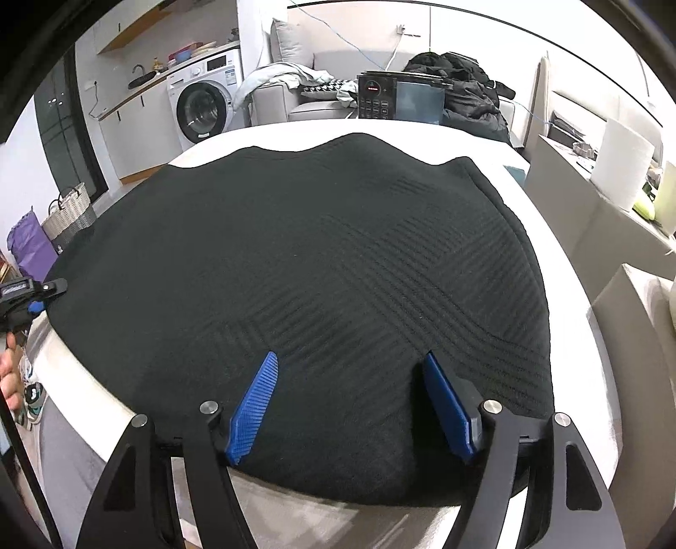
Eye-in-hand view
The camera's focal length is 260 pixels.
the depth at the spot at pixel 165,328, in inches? 5.4 in
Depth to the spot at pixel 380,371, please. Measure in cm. 11.5 cm
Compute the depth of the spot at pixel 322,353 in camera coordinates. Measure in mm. 124 mm
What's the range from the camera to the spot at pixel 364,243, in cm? 17.5 cm
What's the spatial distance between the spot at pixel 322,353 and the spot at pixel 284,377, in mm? 22 mm
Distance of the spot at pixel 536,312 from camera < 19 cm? yep
